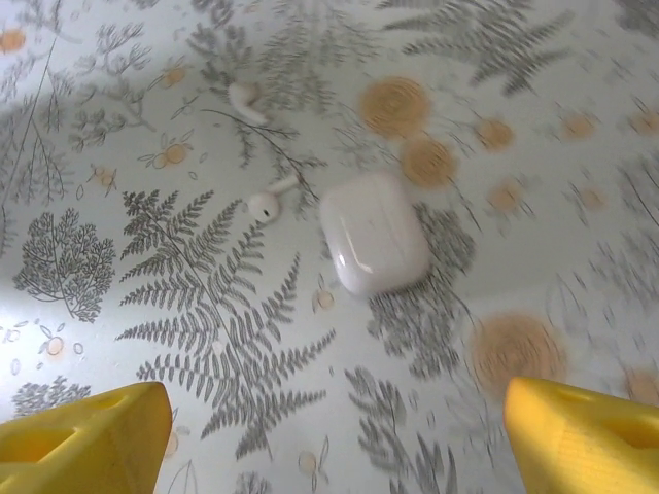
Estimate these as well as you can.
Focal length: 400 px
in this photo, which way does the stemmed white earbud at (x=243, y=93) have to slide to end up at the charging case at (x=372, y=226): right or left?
Right

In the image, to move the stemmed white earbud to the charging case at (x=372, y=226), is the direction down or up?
Down

